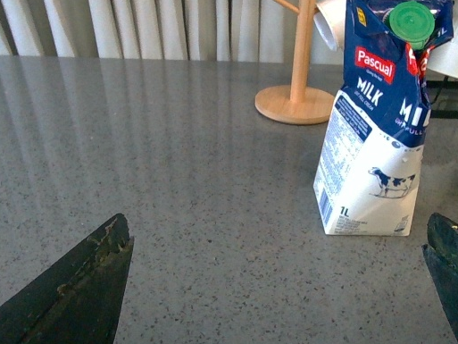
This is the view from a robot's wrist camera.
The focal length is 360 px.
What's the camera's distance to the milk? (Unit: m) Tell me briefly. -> The depth is 0.255 meters.
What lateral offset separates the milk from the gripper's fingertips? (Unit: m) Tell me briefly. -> 0.091 meters right or so.
